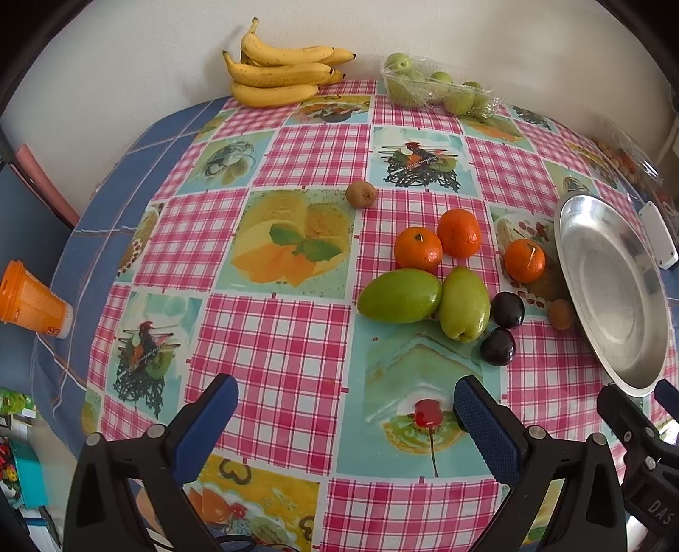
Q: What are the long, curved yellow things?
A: Bananas
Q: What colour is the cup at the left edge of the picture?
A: Orange, with a white rim
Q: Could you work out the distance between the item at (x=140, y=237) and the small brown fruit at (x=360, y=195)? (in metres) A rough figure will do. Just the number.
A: 0.27
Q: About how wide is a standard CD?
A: A standard CD is about 12 centimetres across.
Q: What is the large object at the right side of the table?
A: A shiny metal oval bowl
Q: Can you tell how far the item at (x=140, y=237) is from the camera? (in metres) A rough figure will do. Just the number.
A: 0.25
